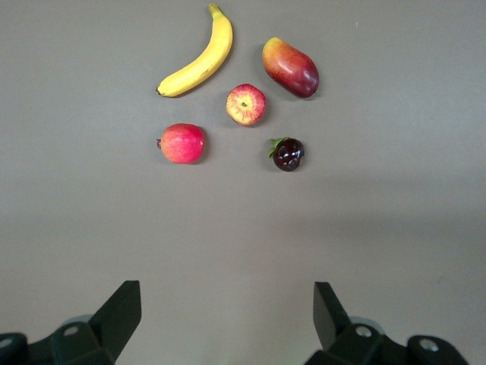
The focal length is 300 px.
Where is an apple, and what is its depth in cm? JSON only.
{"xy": [247, 103], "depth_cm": 50.3}
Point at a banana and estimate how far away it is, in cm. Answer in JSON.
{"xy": [199, 61], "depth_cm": 53.2}
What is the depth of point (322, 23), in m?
0.540
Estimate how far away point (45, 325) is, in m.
0.655
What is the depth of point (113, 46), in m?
0.567
